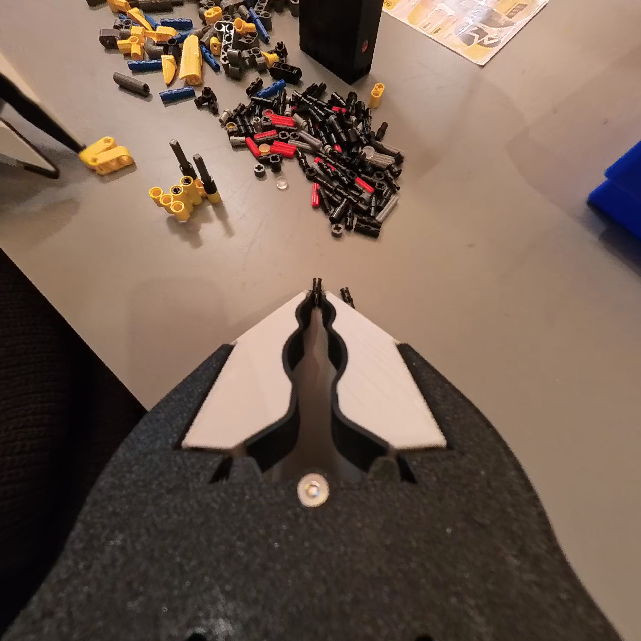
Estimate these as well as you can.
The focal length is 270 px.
Operator: From the camera, how far is the grey desk seen at column 485, row 312 in mm?
Robot: 159
Operator: Is the spot at column 22, row 102 or is the spot at column 491, row 63 the farther one from the camera?
Robot: spot at column 491, row 63
Operator: What is the depth value of the spot at column 329, row 217 in mm?
Robot: 165
Operator: Find the distance between the spot at column 4, row 380 and the spot at column 329, row 217. Give it in mm.
Robot: 196
Operator: The spot at column 121, row 453 and the spot at column 190, row 350: which of them is farther from the lens?
Robot: spot at column 190, row 350
